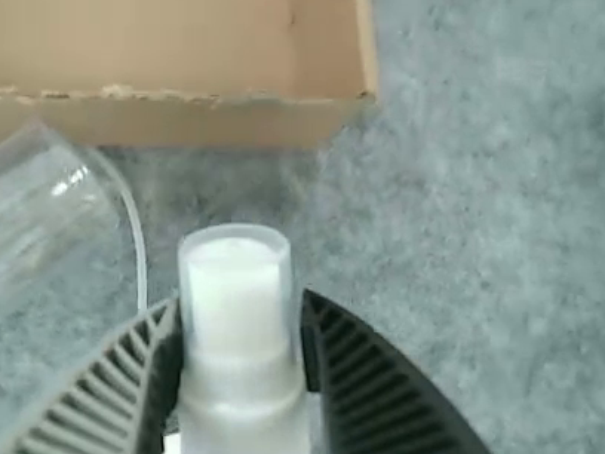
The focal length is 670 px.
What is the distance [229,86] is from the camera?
26.2cm

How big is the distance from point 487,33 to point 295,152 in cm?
10.2

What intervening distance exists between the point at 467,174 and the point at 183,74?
118 millimetres

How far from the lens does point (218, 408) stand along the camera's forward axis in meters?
0.122

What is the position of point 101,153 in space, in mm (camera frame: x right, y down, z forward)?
(-71, -26, 236)

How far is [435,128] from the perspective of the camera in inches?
10.59

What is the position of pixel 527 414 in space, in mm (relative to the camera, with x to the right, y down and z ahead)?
(85, 71, 256)

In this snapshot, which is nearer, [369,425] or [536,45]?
[369,425]

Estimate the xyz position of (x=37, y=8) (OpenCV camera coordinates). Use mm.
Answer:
(-99, -82, 249)

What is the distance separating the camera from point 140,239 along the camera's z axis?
0.753 ft

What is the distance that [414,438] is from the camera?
9.2cm

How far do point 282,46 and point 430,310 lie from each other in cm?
12.1

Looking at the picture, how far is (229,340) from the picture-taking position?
0.119m

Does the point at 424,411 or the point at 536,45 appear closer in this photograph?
the point at 424,411

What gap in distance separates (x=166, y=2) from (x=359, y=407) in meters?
0.209

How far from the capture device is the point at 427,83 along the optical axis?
0.272 meters

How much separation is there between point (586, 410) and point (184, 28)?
0.216m

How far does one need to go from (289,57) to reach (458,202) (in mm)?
90

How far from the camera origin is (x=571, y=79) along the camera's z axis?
0.293 m

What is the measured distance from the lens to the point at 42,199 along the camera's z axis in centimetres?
21.8
